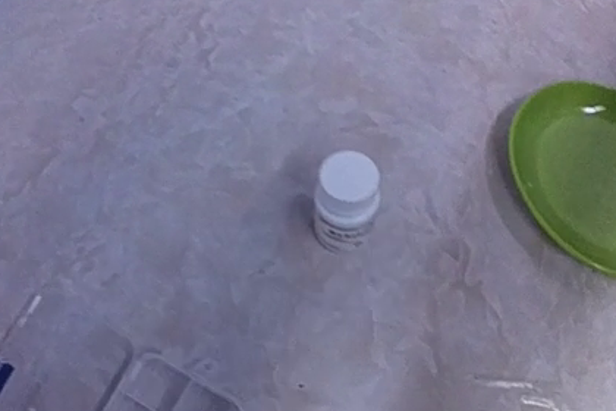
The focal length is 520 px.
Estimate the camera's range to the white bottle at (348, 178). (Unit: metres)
0.245 m
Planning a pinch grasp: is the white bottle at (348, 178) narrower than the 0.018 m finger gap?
No
